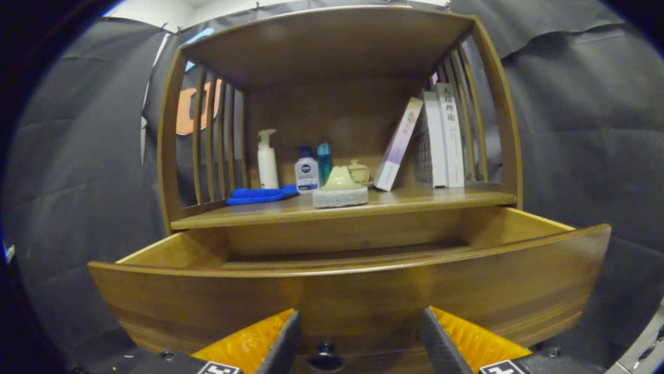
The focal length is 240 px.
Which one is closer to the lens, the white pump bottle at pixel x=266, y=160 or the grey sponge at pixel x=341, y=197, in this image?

the grey sponge

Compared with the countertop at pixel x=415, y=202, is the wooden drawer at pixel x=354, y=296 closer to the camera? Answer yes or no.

yes

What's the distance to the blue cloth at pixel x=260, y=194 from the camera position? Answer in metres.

~0.53 m

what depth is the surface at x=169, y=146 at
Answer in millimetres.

~334 mm

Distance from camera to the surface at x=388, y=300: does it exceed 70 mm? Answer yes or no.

yes

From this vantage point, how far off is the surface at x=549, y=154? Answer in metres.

~0.61 m

